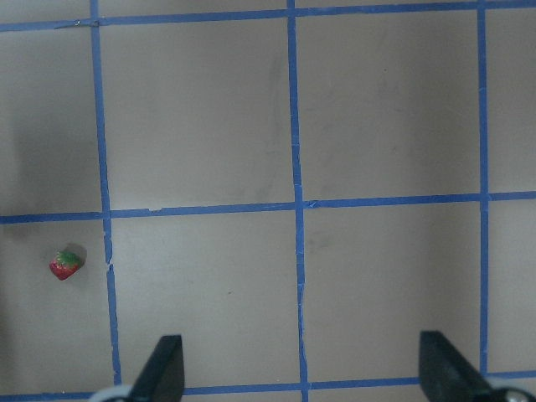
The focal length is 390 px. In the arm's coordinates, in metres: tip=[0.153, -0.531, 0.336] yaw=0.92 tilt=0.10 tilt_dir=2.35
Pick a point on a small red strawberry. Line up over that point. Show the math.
Small red strawberry: at (65, 264)
Spot straight below the gripper: (278, 246)
Gap right in the picture ~ -0.256 m
Gap up in the picture ~ -0.012 m
Picture right, in the arm's axes = (cos(yaw), sin(yaw)) = (cos(0.92), sin(0.92)) = (0.606, 0.796)
Picture up, in the arm's axes = (-sin(yaw), cos(yaw)) = (-0.796, 0.606)
Move = gap right * picture right + gap up * picture up = -0.256 * (0.606, 0.796) + (-0.012) * (-0.796, 0.606) = (-0.146, -0.211) m
Goal = tip + move = (0.153, -0.531) + (-0.146, -0.211) = (0.007, -0.742) m
Distance to move = sqrt((-0.146)**2 + (-0.211)**2) = 0.257 m
Lined up to begin with (within 0.02 m)? 0.257 >= 0.02, so no
